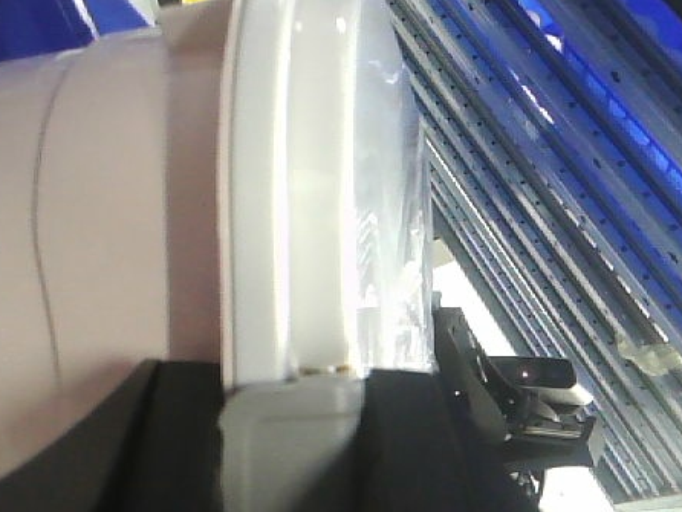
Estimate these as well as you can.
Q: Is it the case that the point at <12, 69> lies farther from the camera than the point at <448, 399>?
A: Yes.
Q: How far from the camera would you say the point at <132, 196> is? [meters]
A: 0.136 meters.
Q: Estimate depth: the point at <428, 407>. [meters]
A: 0.099 meters.
